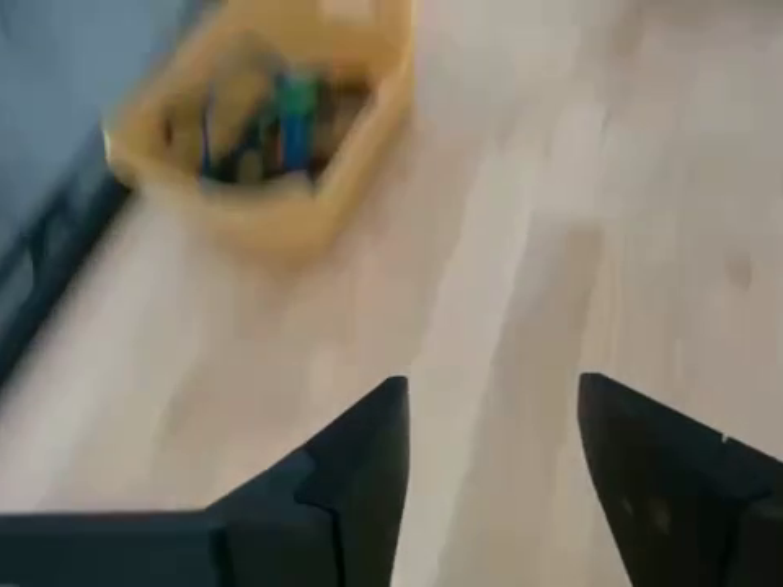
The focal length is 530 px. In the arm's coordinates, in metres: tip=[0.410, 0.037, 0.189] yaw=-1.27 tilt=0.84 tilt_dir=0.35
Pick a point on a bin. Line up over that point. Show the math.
Bin: pixel (279, 219)
Where the gripper would land: (484, 505)
Offset right in the picture ≈ -0.113 m
Offset up in the picture ≈ 0.151 m
Picture right, in the arm's axes = (cos(yaw), sin(yaw)) = (cos(-1.27), sin(-1.27)) = (0.296, -0.955)
Picture up, in the arm's axes = (-sin(yaw), cos(yaw)) = (0.955, 0.296)
Move = offset right * picture right + offset up * picture up = -0.113 * (0.296, -0.955) + 0.151 * (0.955, 0.296) = (0.111, 0.153) m
Target = tip + move = (0.410, 0.037) + (0.111, 0.153) = (0.521, 0.190) m
Distance to move = sqrt(0.111^2 + 0.153^2) = 0.189 m
Already lined up (within 0.02 m)? 0.189 >= 0.02, so no
